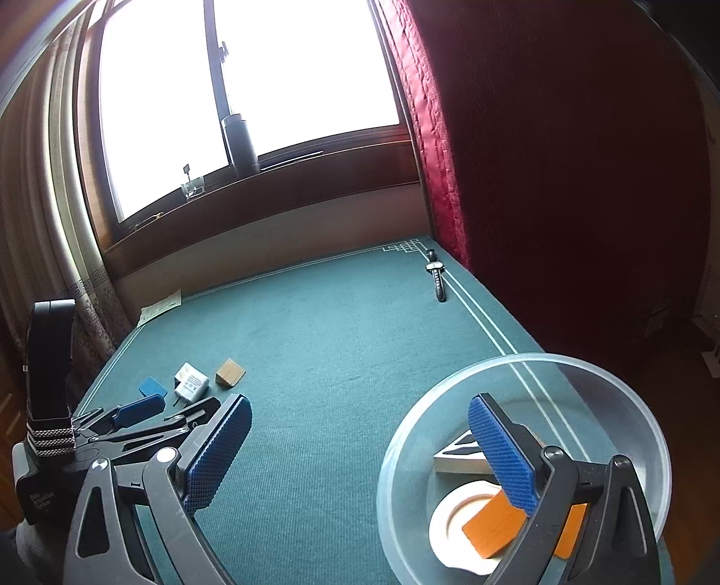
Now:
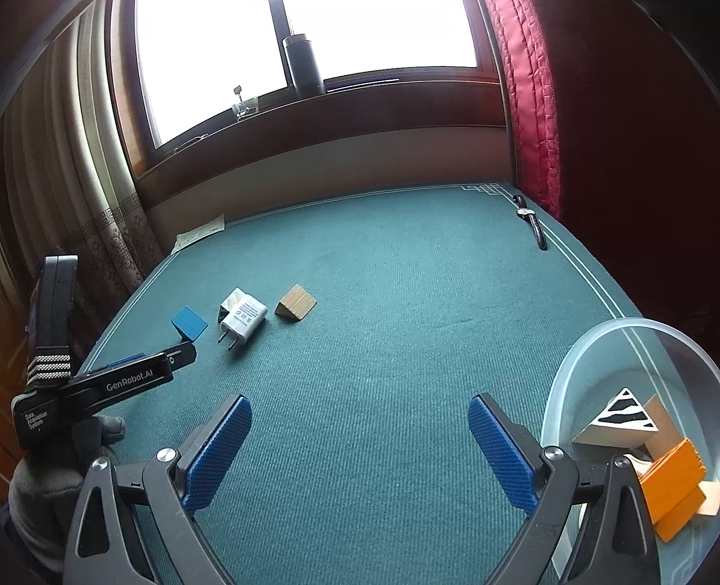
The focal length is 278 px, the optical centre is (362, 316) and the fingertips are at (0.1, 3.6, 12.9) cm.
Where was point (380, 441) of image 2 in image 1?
[280, 474]
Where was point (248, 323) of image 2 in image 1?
[194, 391]
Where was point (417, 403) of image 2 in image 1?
[308, 445]
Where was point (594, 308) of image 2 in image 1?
[482, 350]
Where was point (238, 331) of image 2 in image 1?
[187, 397]
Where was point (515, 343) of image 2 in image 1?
[393, 393]
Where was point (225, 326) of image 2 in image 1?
[177, 393]
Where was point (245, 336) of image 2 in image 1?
[193, 400]
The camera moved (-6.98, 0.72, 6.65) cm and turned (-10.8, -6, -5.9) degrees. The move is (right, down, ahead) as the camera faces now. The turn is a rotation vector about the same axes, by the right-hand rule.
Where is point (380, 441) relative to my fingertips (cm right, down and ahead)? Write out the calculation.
Same point in image 1: (280, 474)
Lens distortion: too large to triangulate
Depth by eye ≈ 16.3 cm
Right of the camera ≈ 1.1 cm
Down from the camera ≈ 7.9 cm
From the fingertips = (right, down, depth) − fingertips = (1.1, 7.9, 16.3) − (0.1, 3.6, 12.9) = (1.0, 4.3, 3.4) cm
If I closed now, would that point be between the fingertips? no
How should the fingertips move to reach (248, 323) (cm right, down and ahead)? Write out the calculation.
Same point in image 1: (194, 391)
Lens distortion: too large to triangulate
Depth by eye ≈ 24.8 cm
Right of the camera ≈ -10.7 cm
Down from the camera ≈ 0.7 cm
From the fingertips = (right, down, depth) − fingertips = (-10.7, 0.7, 24.8) − (0.1, 3.6, 12.9) = (-10.8, -2.9, 11.9) cm
If I closed now, would that point be between the fingertips? no
